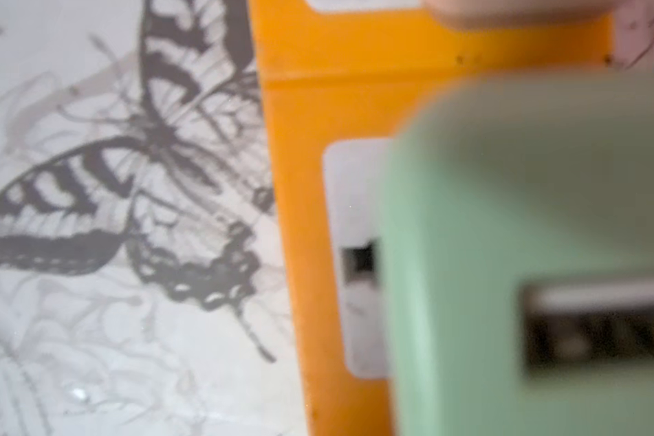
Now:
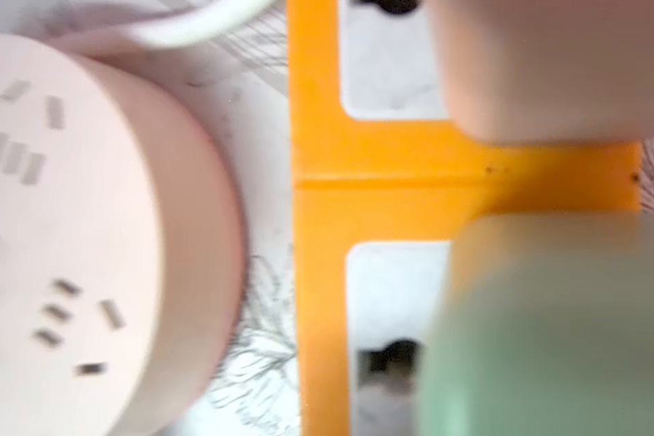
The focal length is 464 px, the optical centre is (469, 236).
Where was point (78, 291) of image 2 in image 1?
out of view
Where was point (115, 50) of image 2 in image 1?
out of view
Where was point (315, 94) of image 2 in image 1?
moved
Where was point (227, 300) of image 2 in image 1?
out of view
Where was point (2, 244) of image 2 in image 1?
out of view
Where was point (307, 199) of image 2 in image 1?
moved
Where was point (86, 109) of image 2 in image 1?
out of view
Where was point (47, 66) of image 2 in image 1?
out of view
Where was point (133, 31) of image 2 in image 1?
out of view
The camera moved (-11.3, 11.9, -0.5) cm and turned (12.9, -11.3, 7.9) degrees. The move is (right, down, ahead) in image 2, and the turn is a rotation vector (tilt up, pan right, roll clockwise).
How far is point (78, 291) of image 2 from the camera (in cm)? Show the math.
Match in image 1: out of view, so can't triangulate
Depth ≈ 11.1 cm
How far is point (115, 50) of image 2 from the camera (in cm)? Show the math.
Match in image 1: out of view, so can't triangulate
Depth ≈ 14.3 cm
